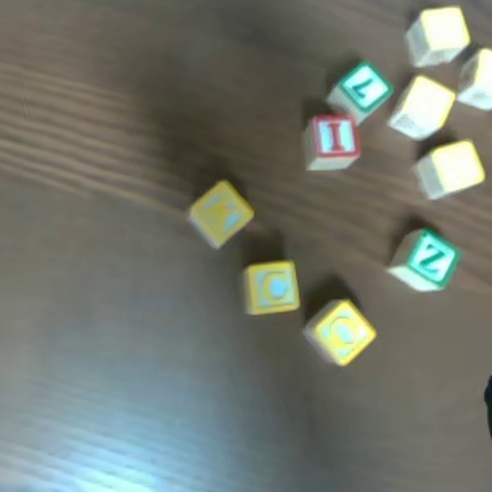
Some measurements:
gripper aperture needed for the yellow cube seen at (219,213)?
It measures about 1.3 in.

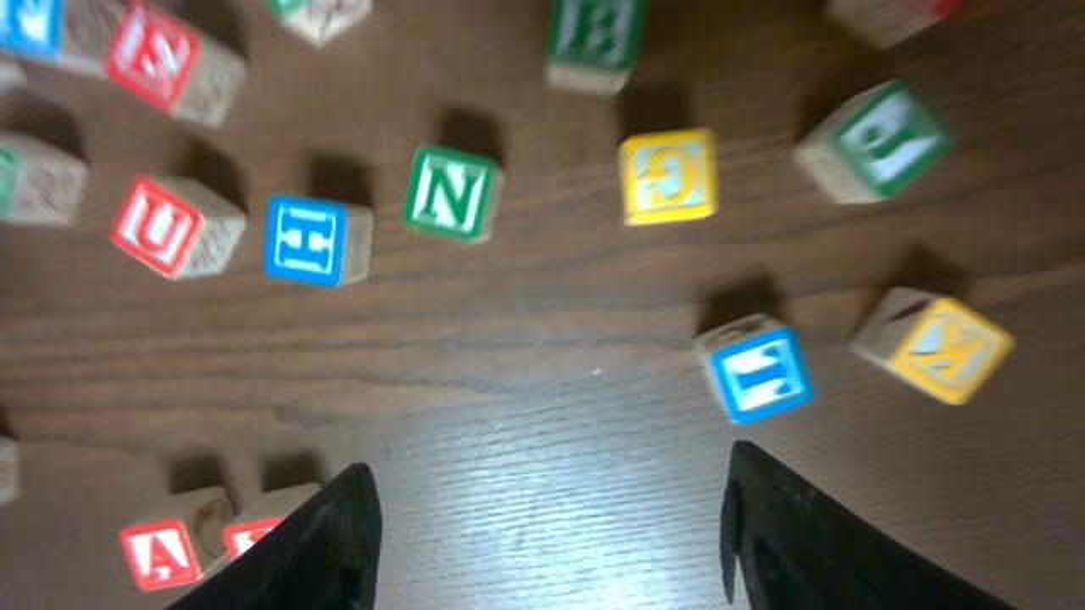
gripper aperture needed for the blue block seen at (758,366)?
It measures about 1.2 in.

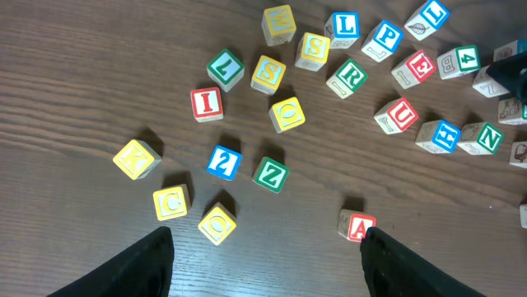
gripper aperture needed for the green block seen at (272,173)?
It measures about 1.2 in.

